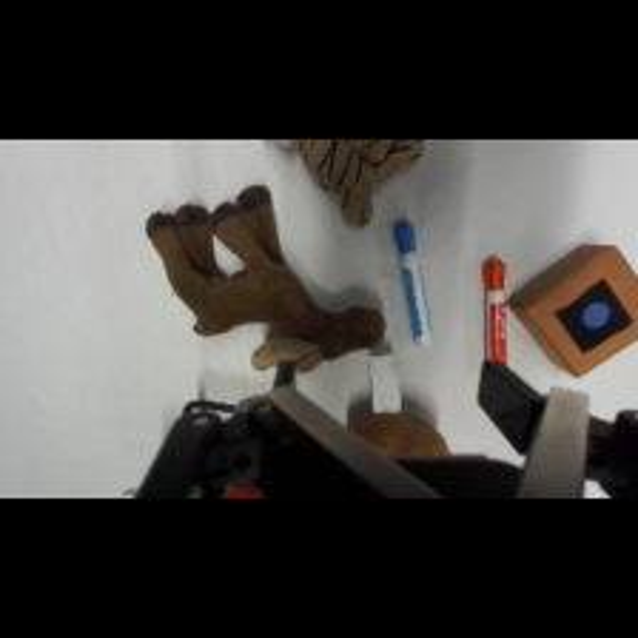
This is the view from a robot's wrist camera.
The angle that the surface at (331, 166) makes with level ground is 47 degrees.
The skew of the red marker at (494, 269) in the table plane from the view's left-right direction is 84 degrees.
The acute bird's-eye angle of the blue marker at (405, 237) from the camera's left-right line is 77 degrees.
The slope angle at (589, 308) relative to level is 1 degree.
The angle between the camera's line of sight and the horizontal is 77 degrees.
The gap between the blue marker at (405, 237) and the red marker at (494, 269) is 5.0 cm.
